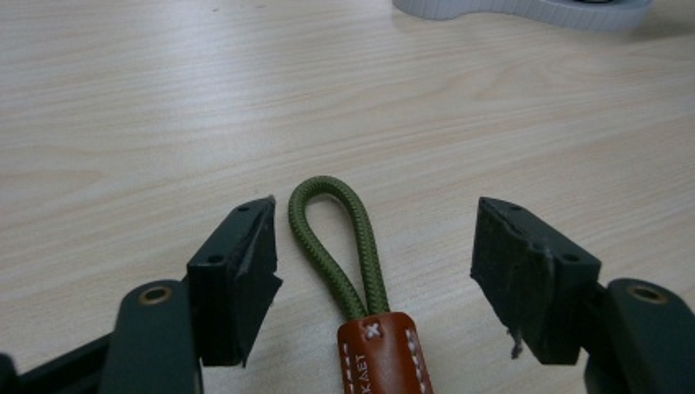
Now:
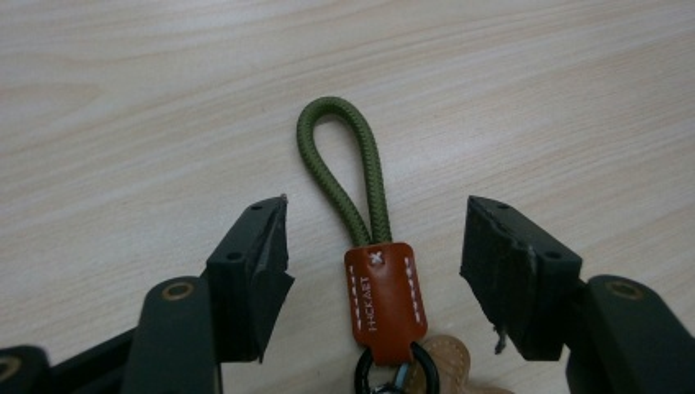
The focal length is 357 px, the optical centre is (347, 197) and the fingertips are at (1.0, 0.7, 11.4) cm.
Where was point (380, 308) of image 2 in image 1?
[379, 391]
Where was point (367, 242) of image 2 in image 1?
[363, 315]
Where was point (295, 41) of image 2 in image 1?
[291, 135]
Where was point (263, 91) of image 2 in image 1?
[256, 175]
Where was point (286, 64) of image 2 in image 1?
[280, 153]
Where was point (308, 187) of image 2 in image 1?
[299, 263]
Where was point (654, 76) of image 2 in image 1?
[630, 160]
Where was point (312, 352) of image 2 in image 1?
out of view
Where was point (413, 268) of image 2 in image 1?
[417, 343]
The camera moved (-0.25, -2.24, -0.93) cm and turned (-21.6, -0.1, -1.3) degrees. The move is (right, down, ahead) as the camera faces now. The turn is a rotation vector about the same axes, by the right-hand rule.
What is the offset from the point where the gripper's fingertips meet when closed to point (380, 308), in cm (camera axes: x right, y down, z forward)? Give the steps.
Same point in image 1: (379, 391)
Lens distortion: small
Without the rotation = (379, 391) rotated by (21.6, 0.1, 1.3) degrees = (373, 241)
Disparity in y = 241 − 308 = -67 px
Pixels from centre = 241 − 197 = 44 px
Depth = (focal length × move down − pixels from centre × move ahead) ÷ disparity = (357 × (-2.24) − 44 × (-0.93)) ÷ (-67) = (-799.68 − (-40.92)) ÷ (-67) = -758.76 ÷ (-67) = 11.3 cm
Right of the camera = (x − centre x) × depth ÷ focal length = (380 − 347) × 11.3 ÷ 357 = 1.0 cm
Down from the camera = (y − centre y) × depth ÷ focal length = (308 − 197) × 11.3 ÷ 357 = 3.5 cm
Offset = (right, down, depth) − fingertips = (1.0, 3.5, 11.3) − (1.0, 0.7, 11.4) = (0.0, 2.8, -0.1) cm
Between the fingers? no
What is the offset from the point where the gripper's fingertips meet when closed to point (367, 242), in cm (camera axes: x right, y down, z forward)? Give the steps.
Same point in image 1: (363, 315)
Lens distortion: small
Without the rotation = (363, 315) rotated by (21.6, 0.1, 1.3) degrees = (362, 177)
Disparity in y = 177 − 242 = -65 px
Pixels from centre = 177 − 197 = -20 px
Depth = (focal length × move down − pixels from centre × move ahead) ÷ disparity = (357 × (-2.24) − (-20) × (-0.93)) ÷ (-65) = (-799.68 − 18.6) ÷ (-65) = -818.28 ÷ (-65) = 12.6 cm
Right of the camera = (x − centre x) × depth ÷ focal length = (367 − 347) × 12.6 ÷ 357 = 0.7 cm
Down from the camera = (y − centre y) × depth ÷ focal length = (242 − 197) × 12.6 ÷ 357 = 1.6 cm
Offset = (right, down, depth) − fingertips = (0.7, 1.6, 12.6) − (1.0, 0.7, 11.4) = (-0.3, 0.9, 1.2) cm
Between the fingers? maybe
